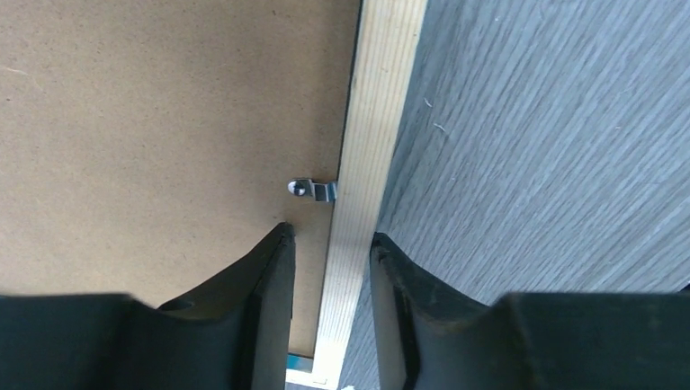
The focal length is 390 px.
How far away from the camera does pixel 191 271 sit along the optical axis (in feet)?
0.615

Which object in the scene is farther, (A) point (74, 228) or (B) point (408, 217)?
(A) point (74, 228)

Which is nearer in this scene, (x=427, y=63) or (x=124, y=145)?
(x=427, y=63)

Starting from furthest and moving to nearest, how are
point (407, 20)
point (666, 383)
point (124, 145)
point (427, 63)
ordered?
point (124, 145), point (427, 63), point (407, 20), point (666, 383)

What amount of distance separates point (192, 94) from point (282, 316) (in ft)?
0.250

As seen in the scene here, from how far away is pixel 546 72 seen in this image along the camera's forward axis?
0.362 ft

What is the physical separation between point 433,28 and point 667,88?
2.70 inches

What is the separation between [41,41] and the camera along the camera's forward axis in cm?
11.5

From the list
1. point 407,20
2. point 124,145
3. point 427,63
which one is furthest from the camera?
point 124,145

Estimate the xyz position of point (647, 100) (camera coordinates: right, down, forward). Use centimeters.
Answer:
(8.7, -2.7, 11.2)

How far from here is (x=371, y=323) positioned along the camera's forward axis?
0.651ft

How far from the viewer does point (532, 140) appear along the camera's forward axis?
124 millimetres

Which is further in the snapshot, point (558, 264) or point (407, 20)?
point (558, 264)

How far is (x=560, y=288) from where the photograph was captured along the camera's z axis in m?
0.165

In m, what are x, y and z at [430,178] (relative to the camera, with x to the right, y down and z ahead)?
(0.030, -0.006, 0.138)

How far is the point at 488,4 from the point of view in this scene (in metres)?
0.101

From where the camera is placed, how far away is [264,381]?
8.8 centimetres

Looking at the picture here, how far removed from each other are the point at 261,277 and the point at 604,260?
134mm

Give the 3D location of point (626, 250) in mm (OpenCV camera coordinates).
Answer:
(107, 21, 147)

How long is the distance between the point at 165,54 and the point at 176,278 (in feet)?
0.381

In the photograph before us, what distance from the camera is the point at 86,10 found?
108mm

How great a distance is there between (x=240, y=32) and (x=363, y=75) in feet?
0.132

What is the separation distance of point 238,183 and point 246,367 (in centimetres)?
8.9
